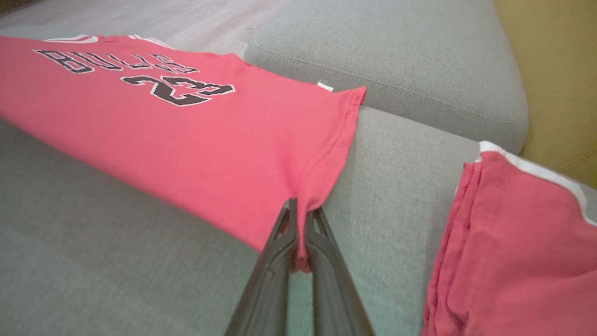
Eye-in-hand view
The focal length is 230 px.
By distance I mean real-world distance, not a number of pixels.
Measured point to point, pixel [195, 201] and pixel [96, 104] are 5.1 inches apart.
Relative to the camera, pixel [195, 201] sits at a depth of 5.7 inches.
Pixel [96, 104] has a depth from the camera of 7.1 inches.
